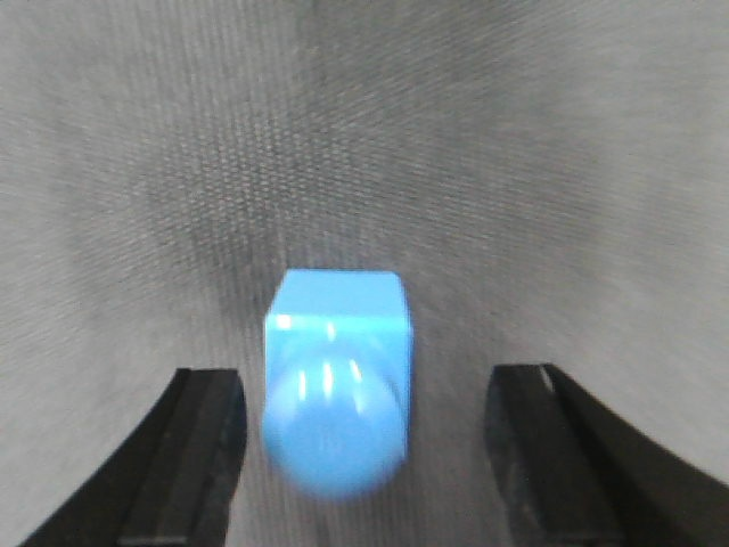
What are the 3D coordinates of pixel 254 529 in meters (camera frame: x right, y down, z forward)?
(-0.035, 0.087, 0.181)

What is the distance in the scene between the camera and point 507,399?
0.097 metres

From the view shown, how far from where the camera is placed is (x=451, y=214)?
0.506 ft

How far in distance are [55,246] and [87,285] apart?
0.014 m

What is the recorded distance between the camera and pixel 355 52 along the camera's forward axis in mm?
145

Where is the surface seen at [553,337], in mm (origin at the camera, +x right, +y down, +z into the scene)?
(54, 23, 161)

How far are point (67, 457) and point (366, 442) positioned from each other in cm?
11.7

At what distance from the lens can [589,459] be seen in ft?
0.272

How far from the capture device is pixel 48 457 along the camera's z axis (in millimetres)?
175

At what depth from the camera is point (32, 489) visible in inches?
6.97

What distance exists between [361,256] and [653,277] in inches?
3.14

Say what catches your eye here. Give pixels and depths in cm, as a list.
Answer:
- blue block (338, 377): 10.7 cm

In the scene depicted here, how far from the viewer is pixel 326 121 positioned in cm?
14.9

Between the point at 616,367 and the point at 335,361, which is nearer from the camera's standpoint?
the point at 335,361

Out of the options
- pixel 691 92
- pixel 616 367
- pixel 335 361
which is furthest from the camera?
pixel 616 367

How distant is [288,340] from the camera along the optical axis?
116mm

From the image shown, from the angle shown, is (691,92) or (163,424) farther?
(691,92)

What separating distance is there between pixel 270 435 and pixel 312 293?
0.127 feet
